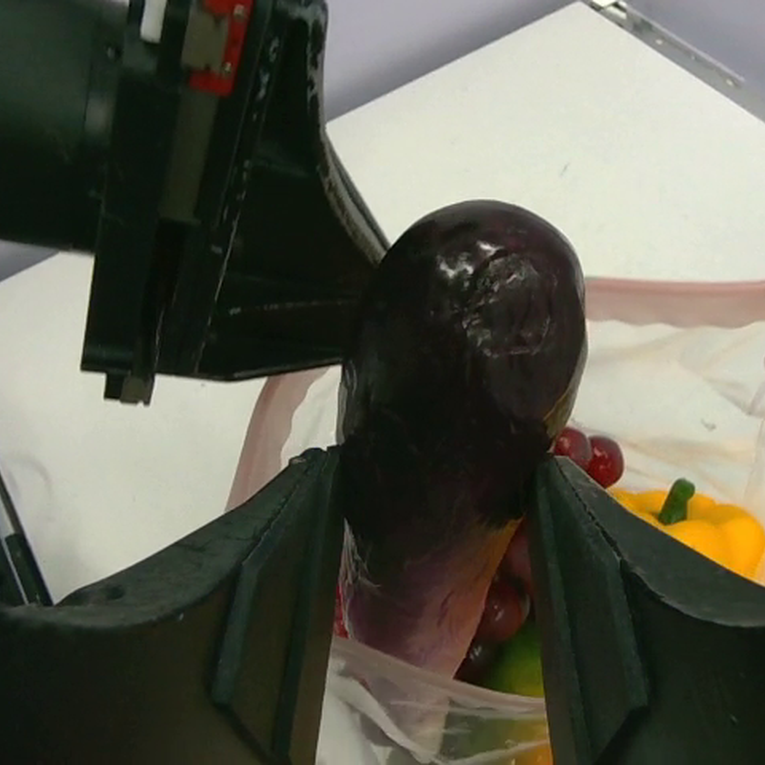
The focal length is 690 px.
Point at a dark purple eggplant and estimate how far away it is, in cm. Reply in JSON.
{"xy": [466, 359], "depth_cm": 11.5}
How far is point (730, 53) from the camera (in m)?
0.686
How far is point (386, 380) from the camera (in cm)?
12.1
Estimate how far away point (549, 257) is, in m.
0.118
